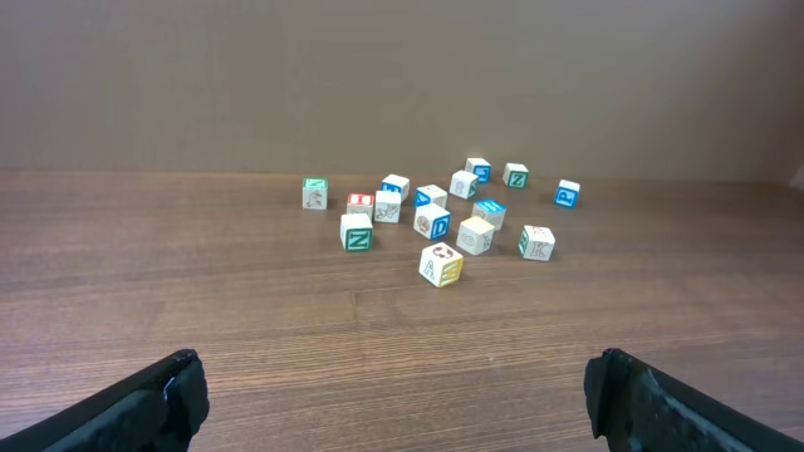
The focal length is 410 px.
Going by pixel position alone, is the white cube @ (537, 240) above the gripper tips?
yes

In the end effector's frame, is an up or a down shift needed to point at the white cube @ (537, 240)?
down

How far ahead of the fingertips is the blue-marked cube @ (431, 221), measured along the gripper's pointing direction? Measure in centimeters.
about 35.7cm

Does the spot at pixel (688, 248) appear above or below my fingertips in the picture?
above

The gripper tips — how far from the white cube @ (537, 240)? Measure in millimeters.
about 393mm

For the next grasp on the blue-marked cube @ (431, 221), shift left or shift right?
right

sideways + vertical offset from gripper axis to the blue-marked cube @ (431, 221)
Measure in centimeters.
3.4cm to the right; 13.0cm down

